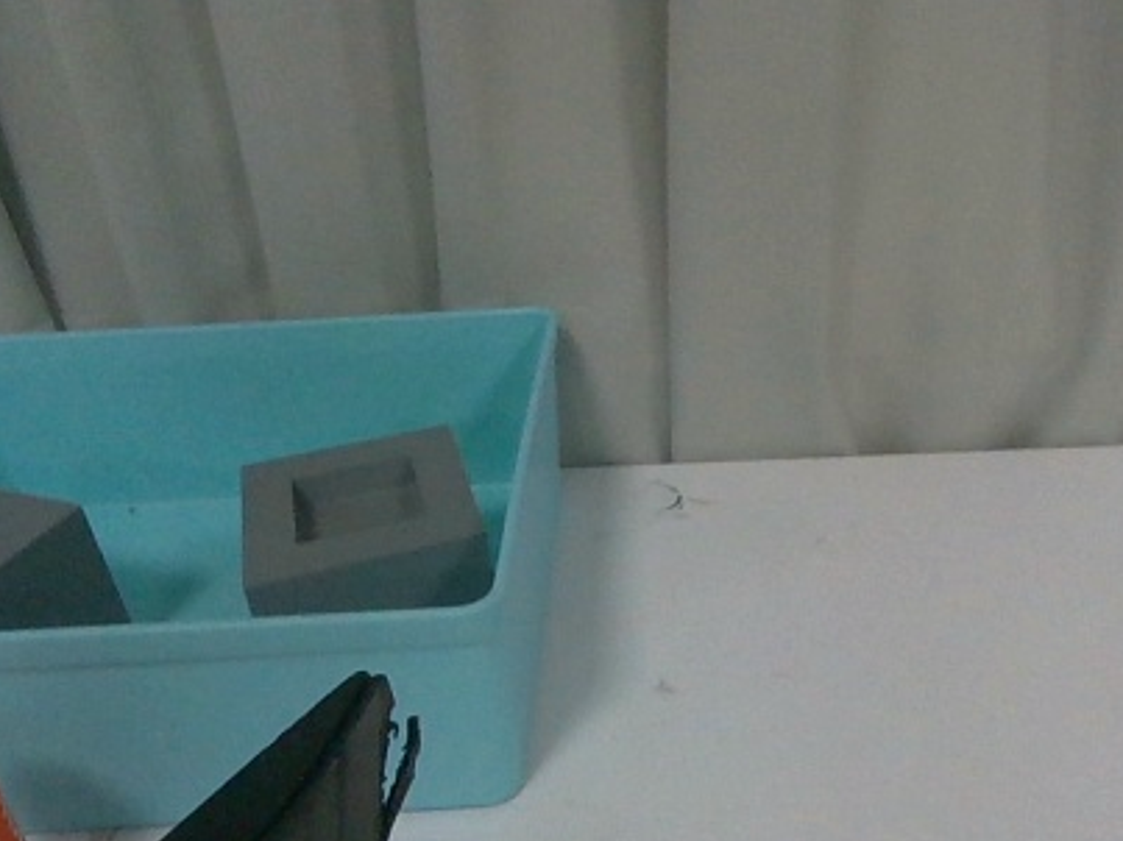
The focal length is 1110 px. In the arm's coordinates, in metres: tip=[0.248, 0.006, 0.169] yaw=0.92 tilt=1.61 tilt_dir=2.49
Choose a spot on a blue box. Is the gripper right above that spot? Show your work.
Blue box: at (101, 725)
Going straight down, the gripper lands: below the picture
Offset right in the picture: about -0.223 m
Offset up in the picture: about 0.207 m
Picture right, in the arm's axes = (cos(yaw), sin(yaw)) = (cos(0.92), sin(0.92)) = (0.606, 0.796)
Picture up, in the arm's axes = (-sin(yaw), cos(yaw)) = (-0.796, 0.606)
Move = offset right * picture right + offset up * picture up = -0.223 * (0.606, 0.796) + 0.207 * (-0.796, 0.606) = (-0.300, -0.052) m
New position = tip + move = (0.248, 0.006) + (-0.300, -0.052) = (-0.052, -0.046) m
Length of the move = sqrt((-0.300)^2 + (-0.052)^2) = 0.304 m
Lined up (within 0.02 m)? 0.304 >= 0.02, so no
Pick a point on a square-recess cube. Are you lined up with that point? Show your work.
Square-recess cube: at (374, 524)
Going straight down, the gripper lands: below the picture
Offset right in the picture: about -0.150 m
Offset up in the picture: about 0.299 m
Picture right, in the arm's axes = (cos(yaw), sin(yaw)) = (cos(0.92), sin(0.92)) = (0.606, 0.796)
Picture up, in the arm's axes = (-sin(yaw), cos(yaw)) = (-0.796, 0.606)
Move = offset right * picture right + offset up * picture up = -0.150 * (0.606, 0.796) + 0.299 * (-0.796, 0.606) = (-0.329, 0.062) m
New position = tip + move = (0.248, 0.006) + (-0.329, 0.062) = (-0.081, 0.068) m
Length of the move = sqrt((-0.329)^2 + 0.062^2) = 0.335 m
Lined up (within 0.02 m)? 0.335 >= 0.02, so no
